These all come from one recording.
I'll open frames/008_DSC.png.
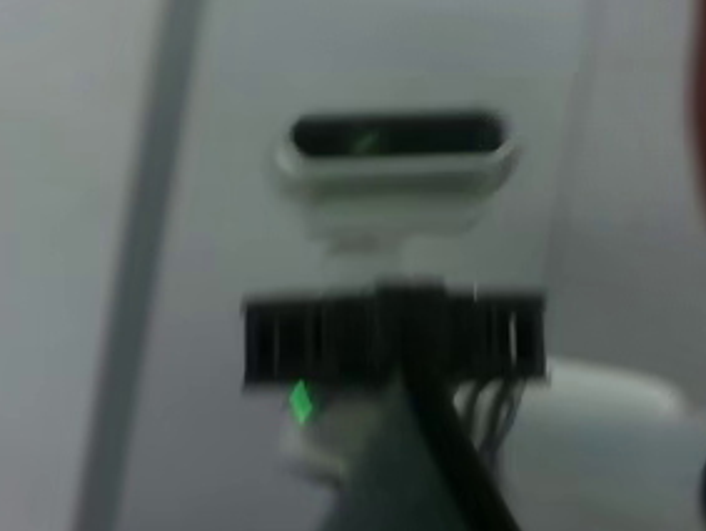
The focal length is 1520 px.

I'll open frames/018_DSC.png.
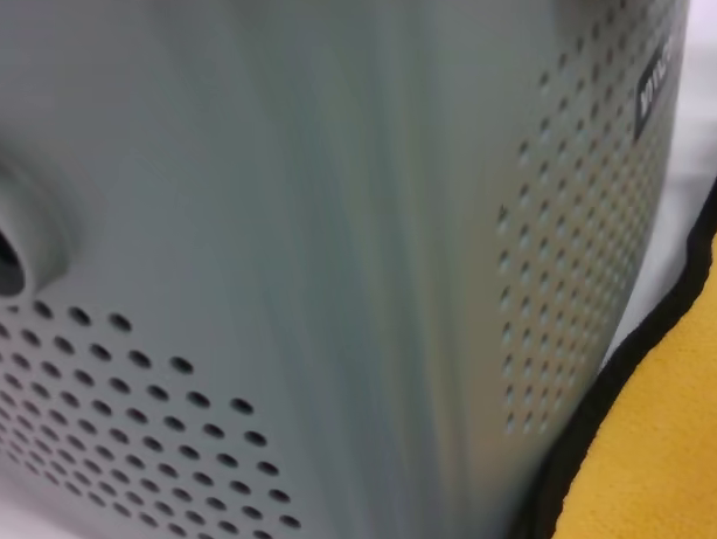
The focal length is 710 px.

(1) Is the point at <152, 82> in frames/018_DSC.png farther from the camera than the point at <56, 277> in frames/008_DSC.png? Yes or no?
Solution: no
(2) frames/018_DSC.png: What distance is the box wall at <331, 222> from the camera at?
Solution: 0.11 m
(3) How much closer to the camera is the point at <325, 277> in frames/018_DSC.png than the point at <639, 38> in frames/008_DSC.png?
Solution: 1.53 m
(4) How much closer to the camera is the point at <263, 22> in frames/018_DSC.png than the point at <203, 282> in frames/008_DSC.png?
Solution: 1.45 m
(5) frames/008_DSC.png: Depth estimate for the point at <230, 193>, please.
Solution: 1.55 m
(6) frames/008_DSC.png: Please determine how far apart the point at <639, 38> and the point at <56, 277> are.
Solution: 0.94 m
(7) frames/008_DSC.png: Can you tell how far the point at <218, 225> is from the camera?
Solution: 1.55 m
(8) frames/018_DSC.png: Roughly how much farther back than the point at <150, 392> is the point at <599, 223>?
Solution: 0.05 m
